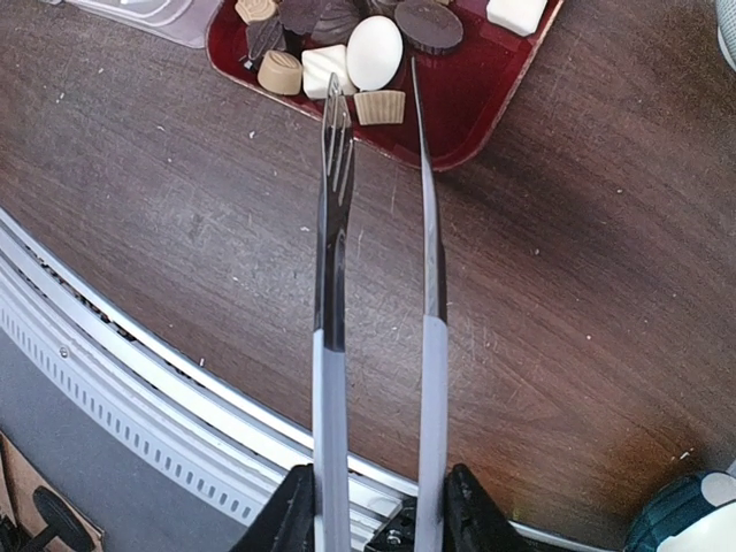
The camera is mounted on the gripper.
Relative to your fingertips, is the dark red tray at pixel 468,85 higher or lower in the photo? higher
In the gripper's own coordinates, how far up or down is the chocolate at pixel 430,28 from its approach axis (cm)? 13.1 up
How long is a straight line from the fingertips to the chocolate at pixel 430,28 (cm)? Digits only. 18.9
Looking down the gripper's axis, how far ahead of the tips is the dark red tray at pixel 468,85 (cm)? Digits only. 14.5
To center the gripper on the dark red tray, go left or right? right
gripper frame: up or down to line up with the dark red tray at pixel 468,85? up
